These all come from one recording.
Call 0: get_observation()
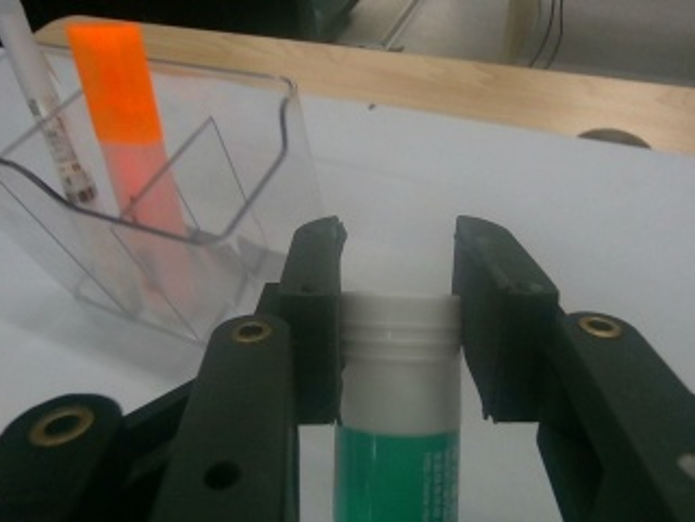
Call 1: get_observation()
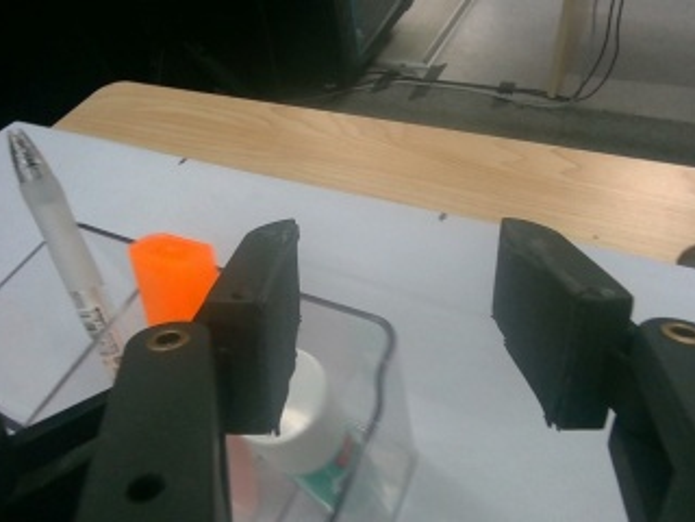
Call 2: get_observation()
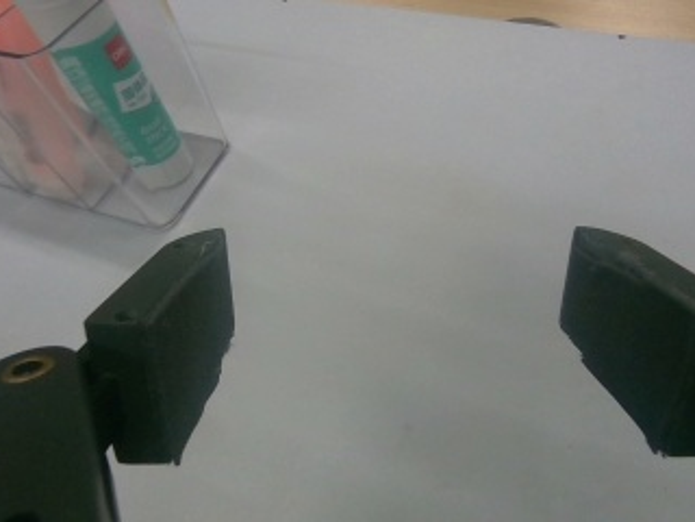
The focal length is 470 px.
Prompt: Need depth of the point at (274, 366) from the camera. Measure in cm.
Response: 17.0 cm

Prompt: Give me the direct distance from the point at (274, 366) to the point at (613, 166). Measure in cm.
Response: 16.3 cm

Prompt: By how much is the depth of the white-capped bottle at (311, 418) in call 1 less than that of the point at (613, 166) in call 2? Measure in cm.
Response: 8.2 cm

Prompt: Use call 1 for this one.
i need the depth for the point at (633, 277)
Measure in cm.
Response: 22.9 cm

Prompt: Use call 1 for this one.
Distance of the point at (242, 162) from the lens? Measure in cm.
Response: 37.2 cm

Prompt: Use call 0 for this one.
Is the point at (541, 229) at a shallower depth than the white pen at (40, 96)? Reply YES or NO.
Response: NO

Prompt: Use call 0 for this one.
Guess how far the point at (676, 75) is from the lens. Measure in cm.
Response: 139.7 cm

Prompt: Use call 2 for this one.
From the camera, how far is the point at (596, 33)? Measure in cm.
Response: 24.8 cm

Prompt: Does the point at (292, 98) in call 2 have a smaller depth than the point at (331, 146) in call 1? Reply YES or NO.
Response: YES

